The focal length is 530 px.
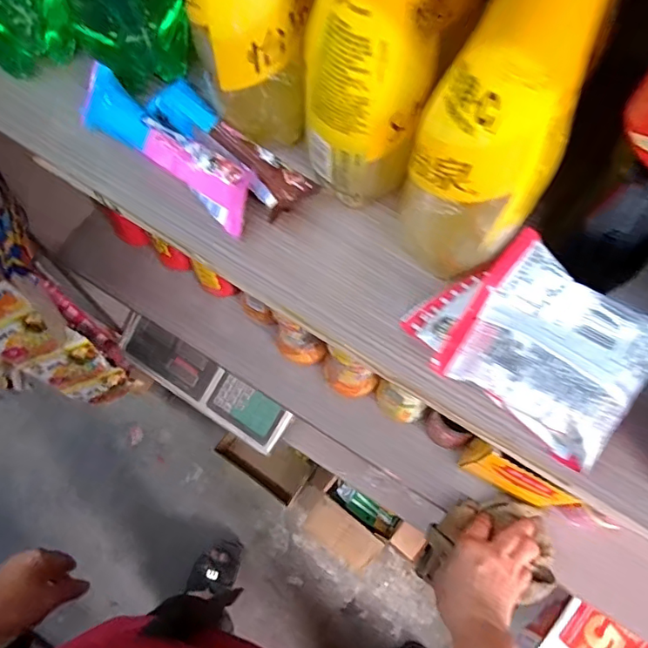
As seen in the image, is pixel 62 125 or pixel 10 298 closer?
pixel 62 125

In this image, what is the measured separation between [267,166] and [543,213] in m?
0.167

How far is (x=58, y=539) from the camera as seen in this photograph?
1.233 metres

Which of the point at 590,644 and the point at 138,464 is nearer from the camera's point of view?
the point at 590,644

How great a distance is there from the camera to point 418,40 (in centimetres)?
23.4

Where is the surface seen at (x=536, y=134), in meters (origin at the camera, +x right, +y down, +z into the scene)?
(0.085, -0.076, 0.214)

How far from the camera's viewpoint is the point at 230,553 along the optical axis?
1197 mm

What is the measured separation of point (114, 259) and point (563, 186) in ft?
1.963

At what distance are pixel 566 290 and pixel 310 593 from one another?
1.103 meters

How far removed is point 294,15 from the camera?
0.876 ft

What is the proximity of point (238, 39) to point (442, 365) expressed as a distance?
0.634 ft

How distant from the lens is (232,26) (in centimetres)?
26.2

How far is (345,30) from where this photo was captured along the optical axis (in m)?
0.228

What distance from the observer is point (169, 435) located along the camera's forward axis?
4.232 ft

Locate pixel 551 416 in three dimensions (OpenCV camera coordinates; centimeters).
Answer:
(11.5, 4.7, 26.3)

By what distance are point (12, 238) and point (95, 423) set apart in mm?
939

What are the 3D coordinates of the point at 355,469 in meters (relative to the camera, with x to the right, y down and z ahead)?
(0.052, 0.238, 0.854)

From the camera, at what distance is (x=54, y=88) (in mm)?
370

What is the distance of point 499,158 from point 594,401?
13.0cm

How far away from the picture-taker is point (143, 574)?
1.248 m

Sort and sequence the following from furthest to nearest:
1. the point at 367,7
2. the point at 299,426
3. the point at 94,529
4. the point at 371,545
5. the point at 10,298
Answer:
the point at 94,529 → the point at 371,545 → the point at 299,426 → the point at 10,298 → the point at 367,7

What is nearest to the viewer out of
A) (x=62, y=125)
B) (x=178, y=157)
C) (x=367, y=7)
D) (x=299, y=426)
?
(x=367, y=7)

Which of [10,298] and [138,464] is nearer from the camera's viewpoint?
[10,298]
